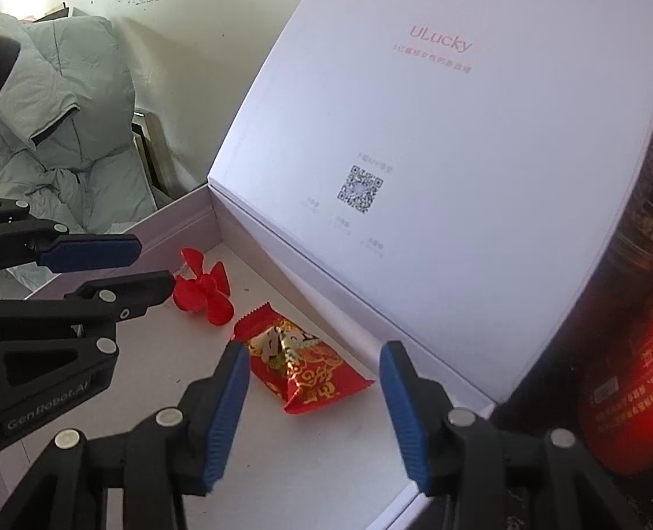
What's the depth to the spot at pixel (x=42, y=89)? A rough figure will do. Answer: It's about 0.42 meters away.
Could you tell me how far apart the spot at pixel (x=42, y=89) and the spot at pixel (x=578, y=280) really are? A rough figure will do. Answer: It comes to 0.74 meters.
In this picture, how far from the camera is the spot at pixel (x=343, y=51)? A rough figure will do. Answer: The depth is 0.18 meters.
Looking at this photo, what's the depth of the spot at pixel (x=353, y=264)? A rough figure will do. Answer: I'd estimate 0.17 meters.
